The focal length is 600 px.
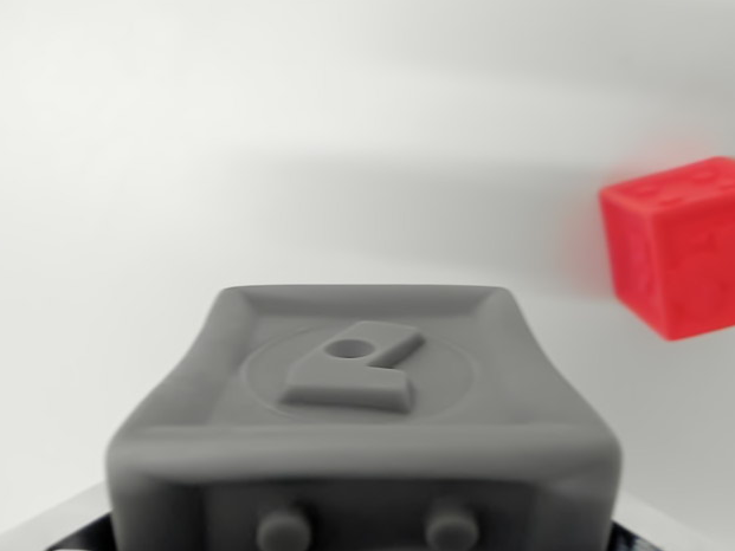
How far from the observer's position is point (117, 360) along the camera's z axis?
0.29 m

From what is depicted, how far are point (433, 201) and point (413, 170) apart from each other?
0.02 metres

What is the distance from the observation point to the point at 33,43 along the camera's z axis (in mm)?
255

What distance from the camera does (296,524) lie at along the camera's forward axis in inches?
2.63

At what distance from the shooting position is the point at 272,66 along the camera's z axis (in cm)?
25.6

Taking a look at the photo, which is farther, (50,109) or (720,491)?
(720,491)

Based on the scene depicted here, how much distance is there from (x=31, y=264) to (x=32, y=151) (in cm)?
5.2

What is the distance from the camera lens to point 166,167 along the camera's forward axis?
26.8cm

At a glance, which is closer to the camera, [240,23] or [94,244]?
[240,23]

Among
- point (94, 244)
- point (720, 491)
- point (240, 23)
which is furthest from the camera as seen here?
point (720, 491)

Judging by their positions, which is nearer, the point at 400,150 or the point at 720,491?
the point at 400,150

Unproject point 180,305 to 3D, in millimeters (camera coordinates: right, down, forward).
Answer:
(-89, 14, 286)

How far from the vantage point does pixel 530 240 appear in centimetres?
27.5

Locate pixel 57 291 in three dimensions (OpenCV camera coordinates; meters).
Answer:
(-0.146, 0.008, 0.285)

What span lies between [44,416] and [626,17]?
326 mm

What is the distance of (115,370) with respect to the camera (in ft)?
0.97

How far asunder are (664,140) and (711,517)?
0.20 metres

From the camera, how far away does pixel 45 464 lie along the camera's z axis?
12.24 inches

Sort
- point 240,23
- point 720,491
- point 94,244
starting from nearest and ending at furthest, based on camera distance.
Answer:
point 240,23 < point 94,244 < point 720,491

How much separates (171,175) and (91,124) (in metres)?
0.04

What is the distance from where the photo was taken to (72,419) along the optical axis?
0.995 feet

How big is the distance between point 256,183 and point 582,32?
0.500 feet

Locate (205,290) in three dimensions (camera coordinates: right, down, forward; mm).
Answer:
(-76, 7, 283)
